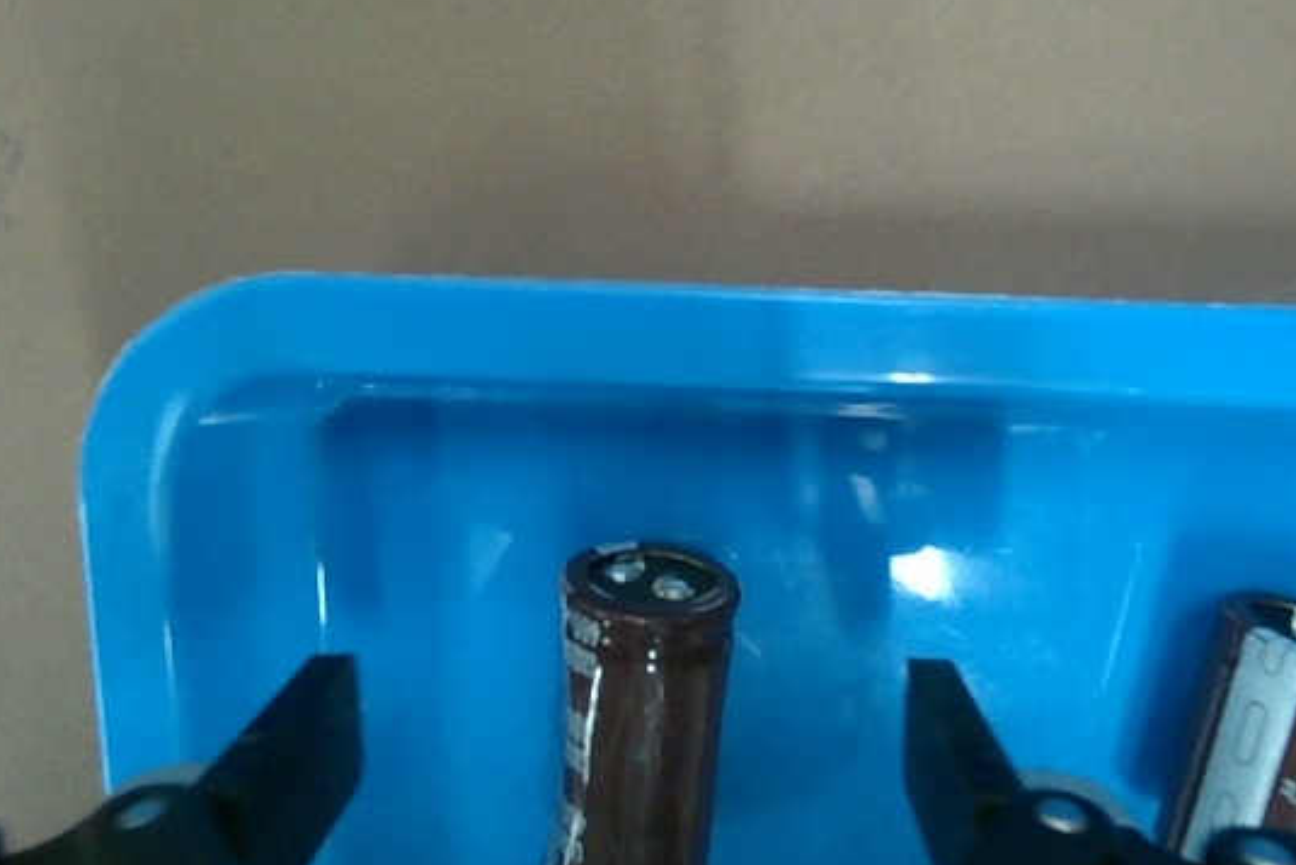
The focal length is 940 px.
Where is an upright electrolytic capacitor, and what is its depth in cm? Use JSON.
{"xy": [640, 725], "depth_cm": 14.2}
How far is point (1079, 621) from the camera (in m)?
0.166
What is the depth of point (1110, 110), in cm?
15.3
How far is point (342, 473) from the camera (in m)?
0.163
